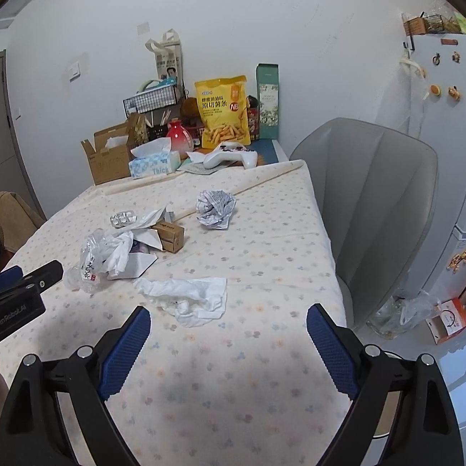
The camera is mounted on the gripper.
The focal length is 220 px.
With only the camera's flash lighting them and equally reflective surfaces, which should I tell someone will look dimmer, the paper ball at [215, 210] or the crumpled tissue at [189, 294]?
=> the paper ball
If the robot must leave behind whichever item appears nearer the bottom of the photo, which of the crumpled tissue at [189, 294] or the paper ball at [215, 210] does it take?
=> the paper ball
Trimming the picture strip by strip from its bottom, does the crumpled tissue at [189, 294] survive longer than the paper ball at [215, 210]?
=> no
Considering only the crumpled tissue at [189, 294] and the paper ball at [215, 210], is the paper ball at [215, 210] in the background or the foreground?
=> the background
